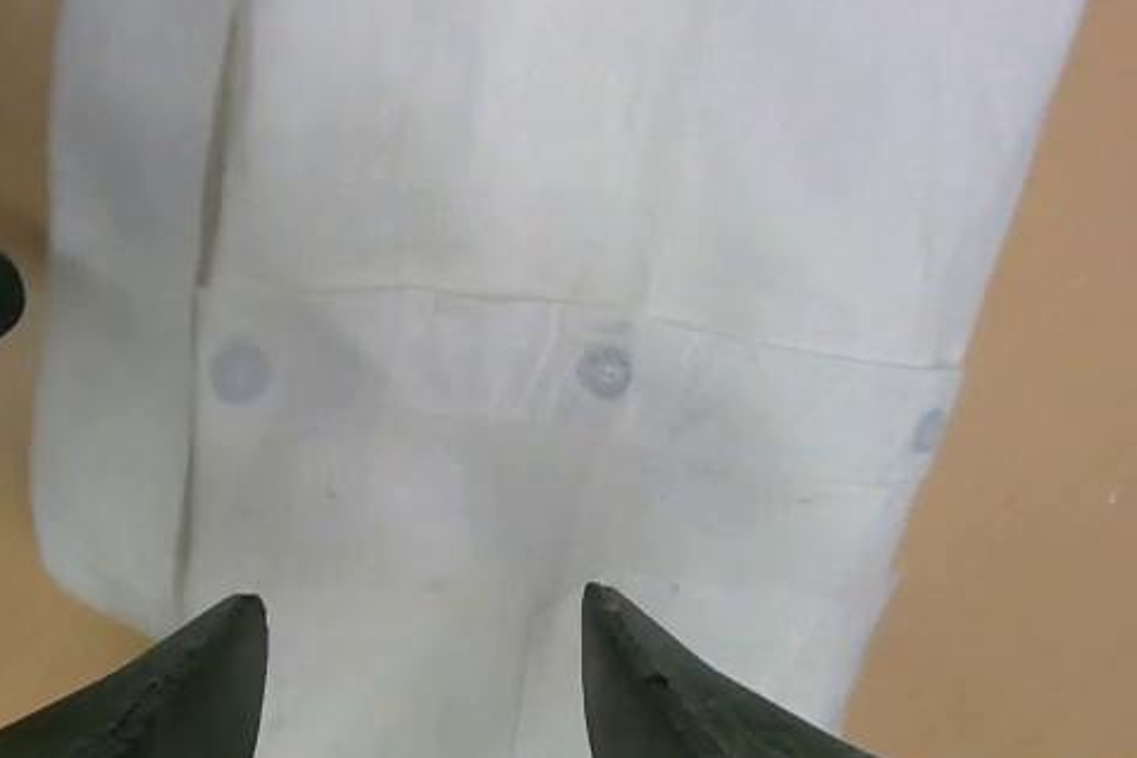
Should someone behind the camera, looking the same way, grab the small button at <241, 370> with their right or left hand to avoid reaching across their body?
A: right B: left

B

If the small button at <241, 370> gets towed away from the middle of the image, which side goes first, left or right?
A: right B: left

B

